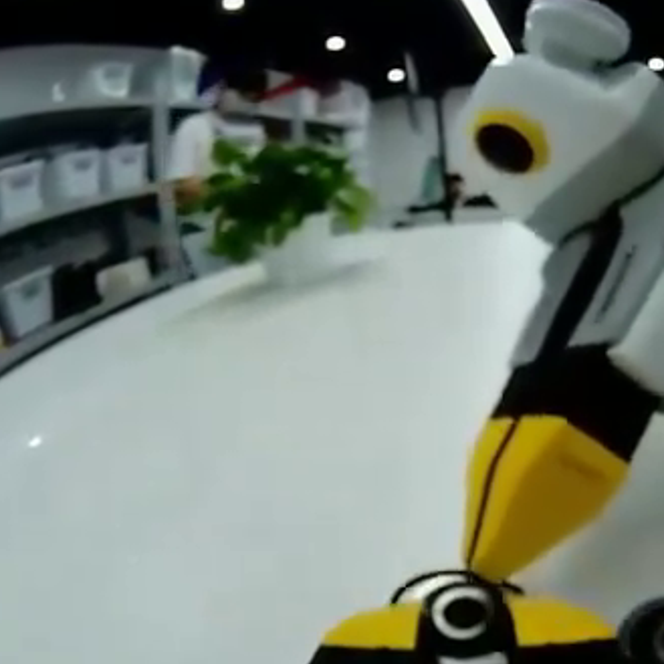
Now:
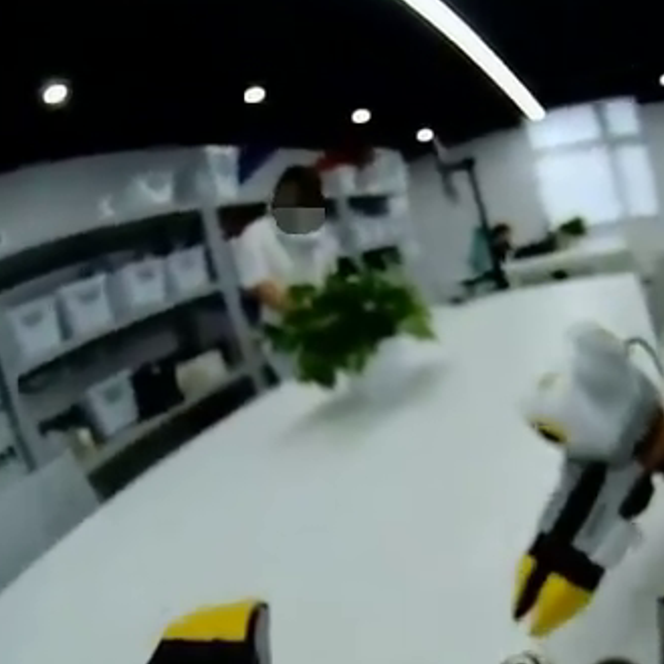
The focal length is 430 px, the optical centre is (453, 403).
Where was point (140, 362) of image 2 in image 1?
[64, 261]
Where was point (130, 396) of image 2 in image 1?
[47, 295]
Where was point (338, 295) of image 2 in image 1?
[269, 160]
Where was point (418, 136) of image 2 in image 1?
[389, 75]
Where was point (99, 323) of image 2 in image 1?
[28, 212]
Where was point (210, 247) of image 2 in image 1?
[155, 146]
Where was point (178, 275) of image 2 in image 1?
[115, 169]
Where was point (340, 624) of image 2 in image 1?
[162, 513]
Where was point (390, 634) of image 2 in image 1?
[231, 534]
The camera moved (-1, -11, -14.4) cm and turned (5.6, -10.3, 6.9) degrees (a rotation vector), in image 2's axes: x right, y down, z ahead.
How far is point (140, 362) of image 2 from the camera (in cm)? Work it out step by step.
Same point in image 1: (64, 261)
Lens distortion: too large to triangulate
Depth by eye ≈ 222.8 cm
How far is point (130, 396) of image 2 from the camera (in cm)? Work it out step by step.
Same point in image 1: (47, 295)
Lens distortion: too large to triangulate
Depth by eye ≈ 186.4 cm
